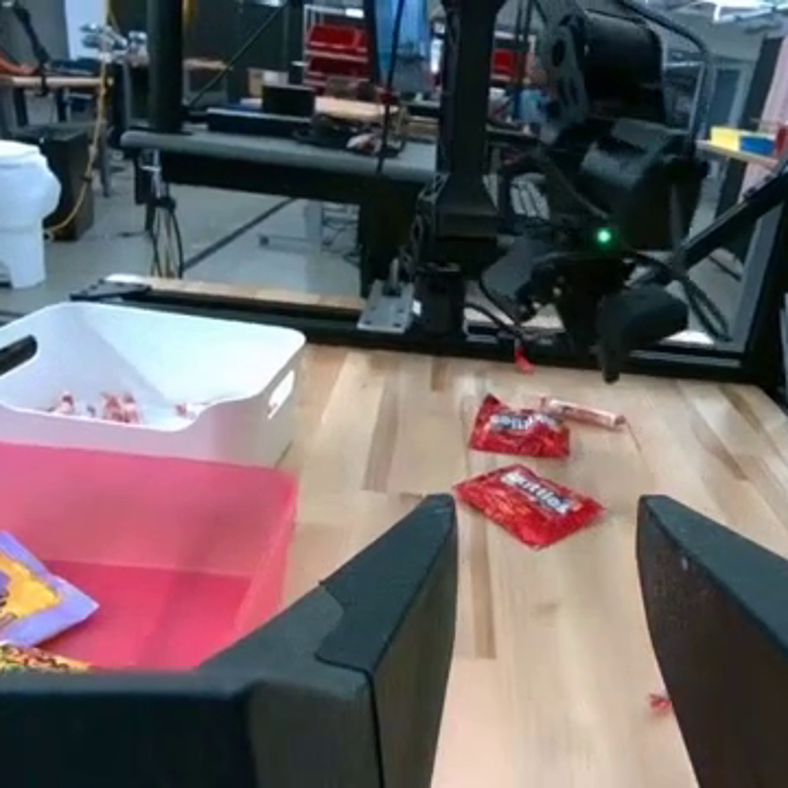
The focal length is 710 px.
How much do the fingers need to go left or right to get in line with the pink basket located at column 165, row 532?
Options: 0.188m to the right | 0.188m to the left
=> 0.188m to the left
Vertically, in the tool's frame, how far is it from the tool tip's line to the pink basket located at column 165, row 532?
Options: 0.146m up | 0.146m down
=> 0.146m down
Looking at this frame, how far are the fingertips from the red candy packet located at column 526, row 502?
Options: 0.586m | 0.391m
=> 0.391m
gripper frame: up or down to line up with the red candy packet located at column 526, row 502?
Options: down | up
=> down
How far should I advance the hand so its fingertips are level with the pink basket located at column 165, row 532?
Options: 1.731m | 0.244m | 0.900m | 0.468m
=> 0.244m
